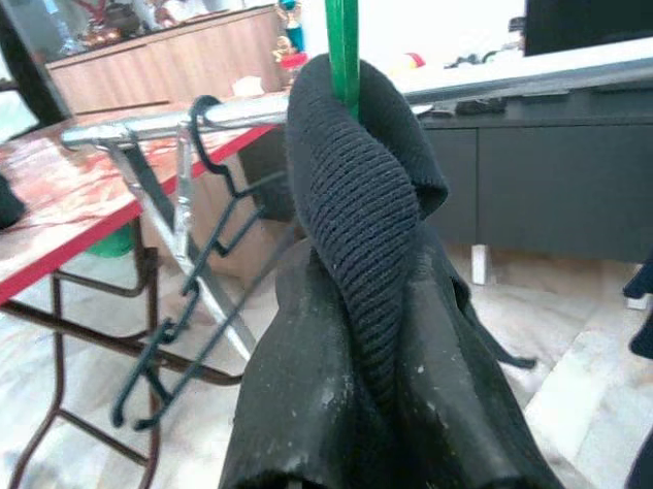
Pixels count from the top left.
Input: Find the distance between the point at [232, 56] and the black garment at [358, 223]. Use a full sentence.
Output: From the point at [232, 56] to the black garment at [358, 223] it is 129.6 cm.
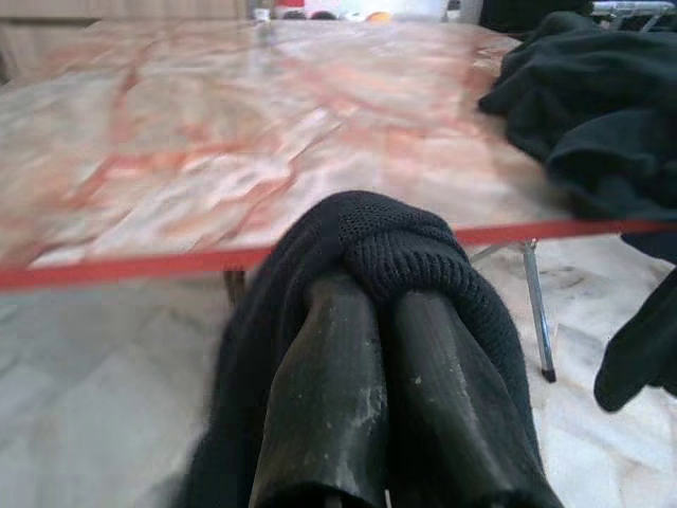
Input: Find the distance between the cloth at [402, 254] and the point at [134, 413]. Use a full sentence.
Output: From the cloth at [402, 254] to the point at [134, 413] it is 103.7 cm.
